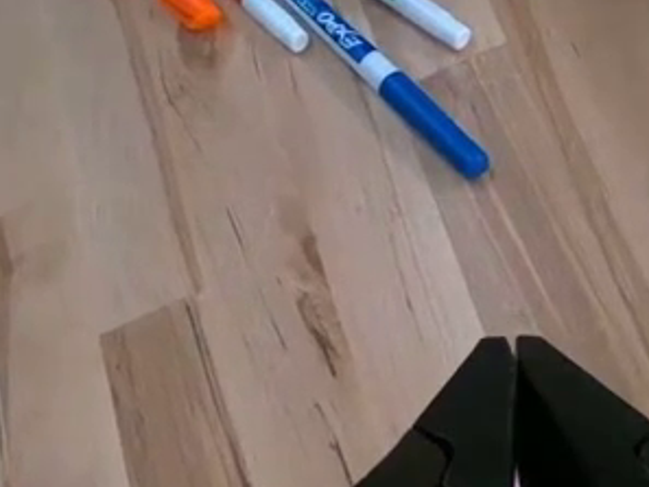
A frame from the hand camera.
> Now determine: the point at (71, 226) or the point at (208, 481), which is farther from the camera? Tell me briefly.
The point at (71, 226) lies farther out.
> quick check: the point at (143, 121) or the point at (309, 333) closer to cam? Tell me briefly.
That's the point at (309, 333).
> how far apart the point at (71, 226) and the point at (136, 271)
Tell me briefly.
The distance is about 3.6 cm.
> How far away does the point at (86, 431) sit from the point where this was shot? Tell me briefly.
I'd estimate 26.4 cm.
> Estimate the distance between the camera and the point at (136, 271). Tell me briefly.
27.2 cm, roughly.
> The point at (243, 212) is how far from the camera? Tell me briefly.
Roughly 26.2 cm.
